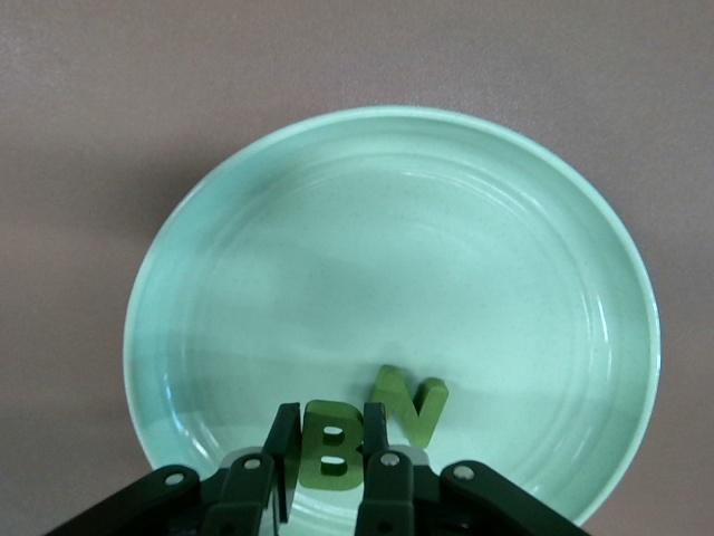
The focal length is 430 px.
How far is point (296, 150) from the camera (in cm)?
14.8
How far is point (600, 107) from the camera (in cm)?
15.8
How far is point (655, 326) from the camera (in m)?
0.148
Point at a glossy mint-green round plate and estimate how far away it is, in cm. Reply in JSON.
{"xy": [420, 240], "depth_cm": 16.6}
